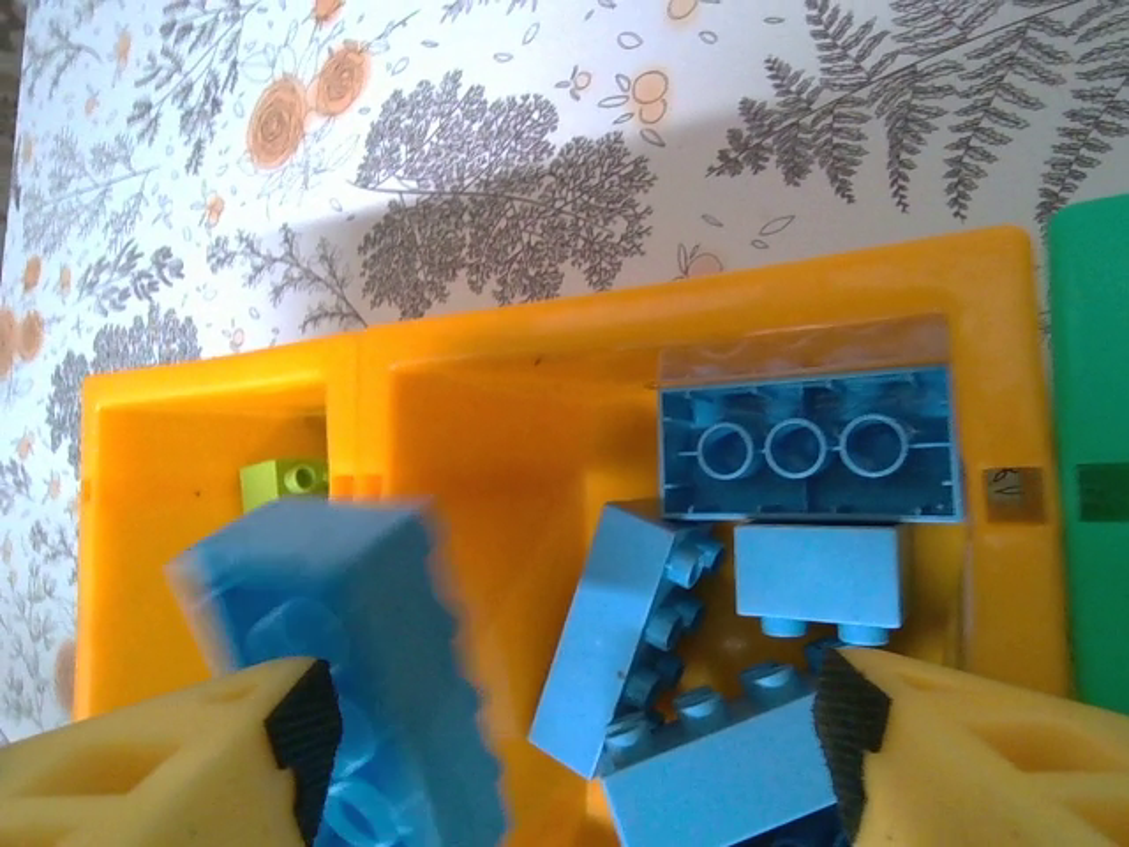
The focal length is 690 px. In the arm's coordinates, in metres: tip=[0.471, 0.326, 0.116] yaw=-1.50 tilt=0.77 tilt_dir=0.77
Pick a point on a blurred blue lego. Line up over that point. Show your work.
Blurred blue lego: at (344, 637)
Going straight down, the gripper lands at: (732, 618)
Offset right in the image ~ -0.029 m
Offset up in the image ~ 0.006 m (measured in the arm's xy plane; from this camera angle, the point appears below the landing spot)
Image right, in the arm's axes = (cos(yaw), sin(yaw)) = (cos(-1.50), sin(-1.50)) = (0.071, -0.997)
Image up, in the arm's axes = (-sin(yaw), cos(yaw)) = (0.997, 0.071)
Move = offset right * image right + offset up * image up = -0.029 * (0.071, -0.997) + 0.006 * (0.997, 0.071) = (0.004, 0.029) m
Target = tip + move = (0.471, 0.326) + (0.004, 0.029) = (0.475, 0.355) m
Distance to move = sqrt(0.004**2 + 0.029**2) = 0.029 m
Lined up before moving (within 0.02 m)? 0.029 >= 0.02, so no
